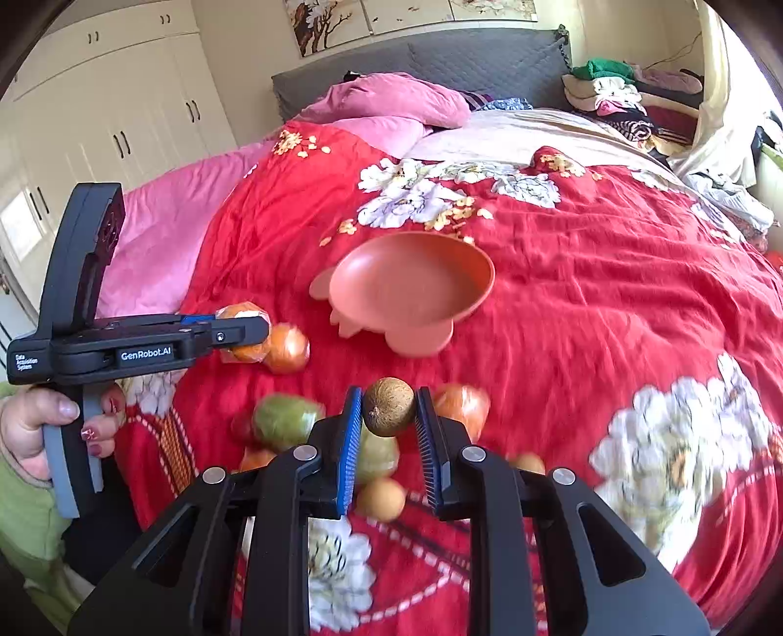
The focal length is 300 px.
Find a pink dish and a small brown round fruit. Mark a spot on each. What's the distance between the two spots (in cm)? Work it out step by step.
Pink dish: pixel (411, 289), depth ~ 27.8 cm
Small brown round fruit: pixel (388, 406), depth ~ 11.0 cm
Difference in the image plane ~ 6.6 cm
Depth difference = 27.8 - 11.0 = 16.8 cm
Distance = sqrt(difference in the image plane**2 + depth difference**2) = sqrt(6.6**2 + 16.8**2) = 18.0 cm
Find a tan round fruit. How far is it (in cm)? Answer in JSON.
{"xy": [382, 498], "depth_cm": 14.3}
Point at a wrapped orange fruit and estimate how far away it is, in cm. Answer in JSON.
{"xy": [463, 406], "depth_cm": 15.7}
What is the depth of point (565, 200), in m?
0.339
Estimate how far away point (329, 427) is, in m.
0.090
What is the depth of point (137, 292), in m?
0.331
